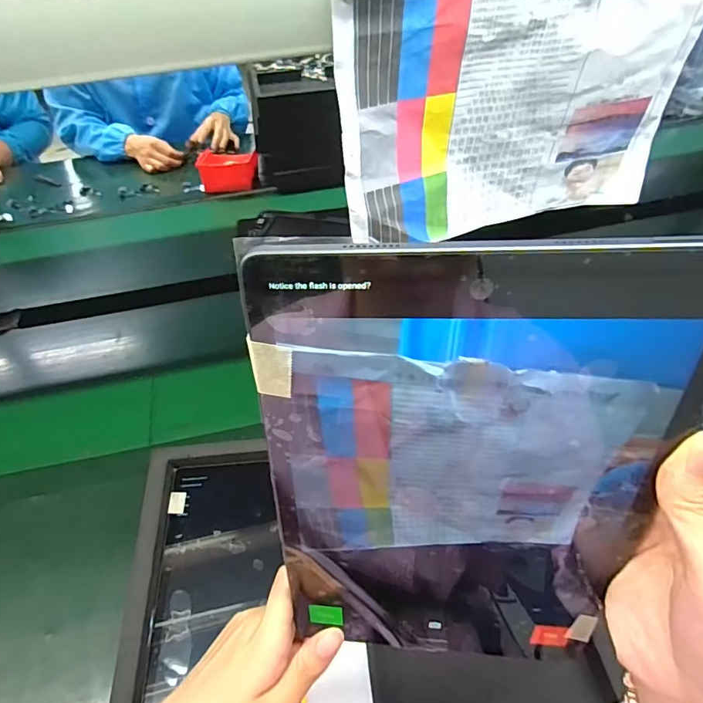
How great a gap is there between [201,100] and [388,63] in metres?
1.21

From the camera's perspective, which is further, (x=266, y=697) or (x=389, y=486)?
(x=266, y=697)

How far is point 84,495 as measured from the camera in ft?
1.65

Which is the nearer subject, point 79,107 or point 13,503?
point 13,503

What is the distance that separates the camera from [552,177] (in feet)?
1.50

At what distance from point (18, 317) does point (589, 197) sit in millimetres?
840

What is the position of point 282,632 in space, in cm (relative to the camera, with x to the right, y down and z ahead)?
(-4.0, 16.2, 26.0)

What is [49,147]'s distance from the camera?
1.31 meters

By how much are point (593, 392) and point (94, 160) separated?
142.0 cm

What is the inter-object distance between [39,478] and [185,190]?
776 mm

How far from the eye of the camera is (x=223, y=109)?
1281 millimetres

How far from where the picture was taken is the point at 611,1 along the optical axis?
35.5 centimetres

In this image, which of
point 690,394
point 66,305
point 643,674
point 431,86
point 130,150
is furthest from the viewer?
point 130,150

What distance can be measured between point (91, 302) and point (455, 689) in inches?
31.28

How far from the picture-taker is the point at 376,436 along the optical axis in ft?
0.65

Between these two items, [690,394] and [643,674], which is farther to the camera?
[643,674]

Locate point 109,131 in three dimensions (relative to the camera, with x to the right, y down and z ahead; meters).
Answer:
(-0.616, -0.553, 1.138)

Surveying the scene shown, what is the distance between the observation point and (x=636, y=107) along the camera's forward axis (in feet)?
1.40

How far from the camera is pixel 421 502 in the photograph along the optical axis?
217mm

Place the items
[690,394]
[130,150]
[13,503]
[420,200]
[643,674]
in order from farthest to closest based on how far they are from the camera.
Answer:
[130,150], [13,503], [420,200], [643,674], [690,394]

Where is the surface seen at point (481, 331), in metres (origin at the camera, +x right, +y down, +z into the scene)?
(0.045, -0.007, 0.170)

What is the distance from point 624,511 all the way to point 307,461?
0.456ft

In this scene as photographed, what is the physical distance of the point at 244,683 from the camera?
0.807 ft
